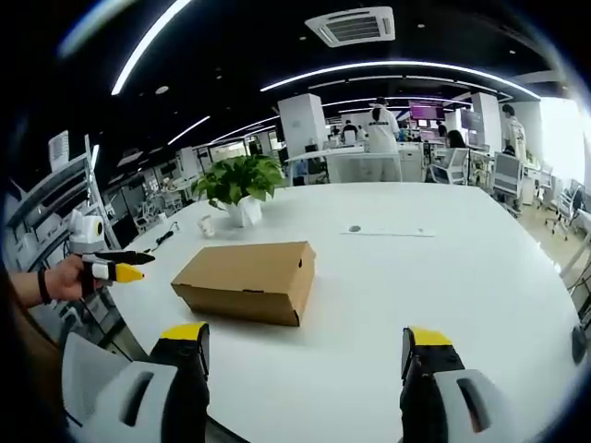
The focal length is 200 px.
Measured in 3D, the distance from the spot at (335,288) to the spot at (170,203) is 5.53 meters.
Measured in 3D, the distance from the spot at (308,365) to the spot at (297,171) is 4.73 meters.
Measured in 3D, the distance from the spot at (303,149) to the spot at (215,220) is 4.87 meters.
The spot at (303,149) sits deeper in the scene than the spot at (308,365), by 4.93 meters.
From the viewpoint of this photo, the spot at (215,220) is 0.99 meters away.
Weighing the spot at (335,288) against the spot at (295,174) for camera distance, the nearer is the spot at (335,288).
